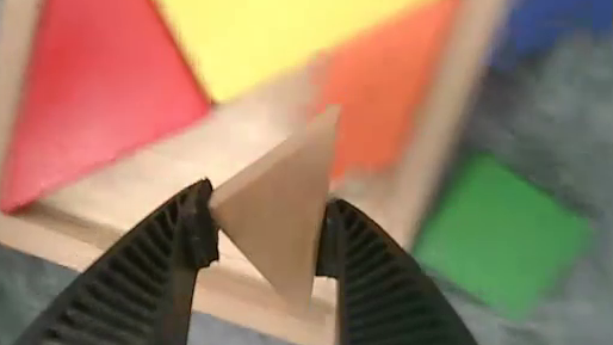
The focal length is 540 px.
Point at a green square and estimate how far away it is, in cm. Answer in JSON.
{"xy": [502, 236], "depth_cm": 16.0}
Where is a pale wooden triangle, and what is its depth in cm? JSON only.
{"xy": [288, 183], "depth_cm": 11.1}
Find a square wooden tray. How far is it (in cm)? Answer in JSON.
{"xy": [484, 4], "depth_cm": 14.0}
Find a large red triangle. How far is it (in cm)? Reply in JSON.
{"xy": [96, 75], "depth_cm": 15.3}
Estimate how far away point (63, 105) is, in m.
0.156
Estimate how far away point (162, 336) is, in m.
0.087
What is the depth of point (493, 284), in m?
0.164
